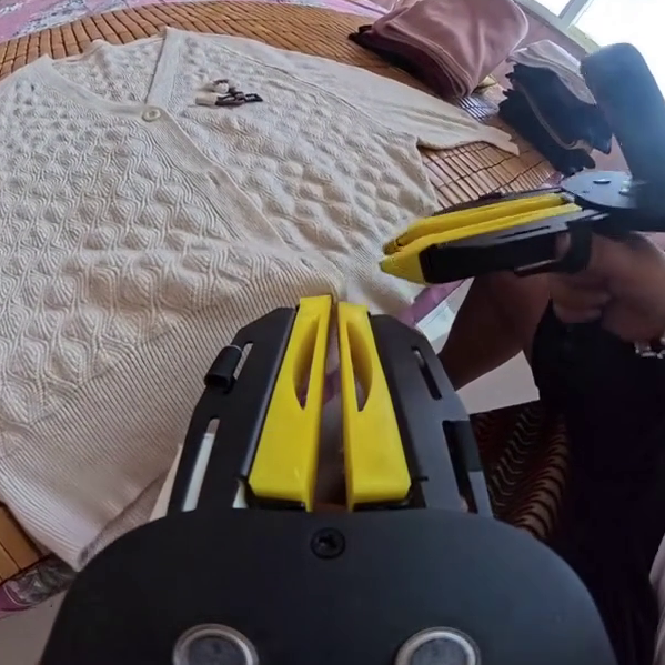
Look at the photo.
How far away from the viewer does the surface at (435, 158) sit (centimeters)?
36.1 centimeters
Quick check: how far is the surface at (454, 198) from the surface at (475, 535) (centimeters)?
36.7 centimeters
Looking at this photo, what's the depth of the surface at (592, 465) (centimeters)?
22.9 centimeters
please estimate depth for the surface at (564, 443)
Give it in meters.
0.267 meters
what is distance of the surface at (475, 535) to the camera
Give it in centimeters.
4.9 centimeters
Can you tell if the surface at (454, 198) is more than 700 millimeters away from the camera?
no
